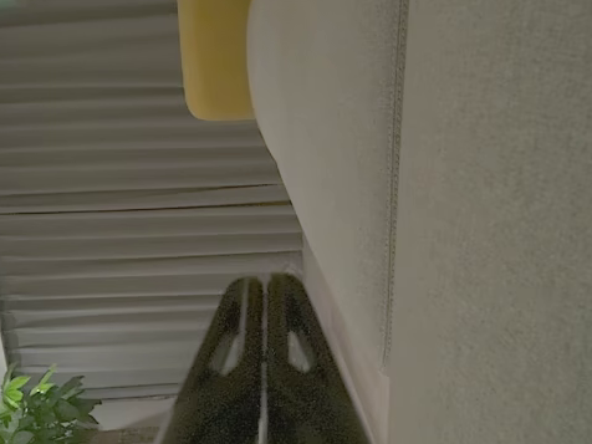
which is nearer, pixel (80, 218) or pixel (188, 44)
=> Pixel (188, 44).
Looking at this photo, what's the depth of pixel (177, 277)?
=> 403 centimetres.
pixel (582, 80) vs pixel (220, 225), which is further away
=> Pixel (220, 225).
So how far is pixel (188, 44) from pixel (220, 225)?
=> 142 centimetres.
